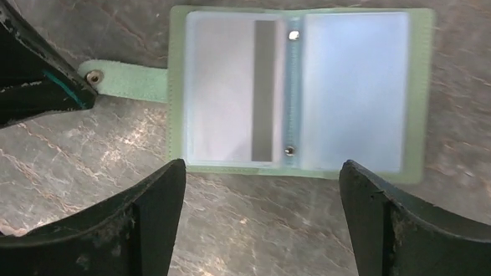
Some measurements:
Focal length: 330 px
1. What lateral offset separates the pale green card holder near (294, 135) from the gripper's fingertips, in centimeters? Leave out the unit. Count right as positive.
2.0
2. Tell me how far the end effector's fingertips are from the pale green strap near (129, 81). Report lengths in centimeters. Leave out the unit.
11.6
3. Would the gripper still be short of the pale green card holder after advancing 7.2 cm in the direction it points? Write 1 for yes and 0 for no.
0
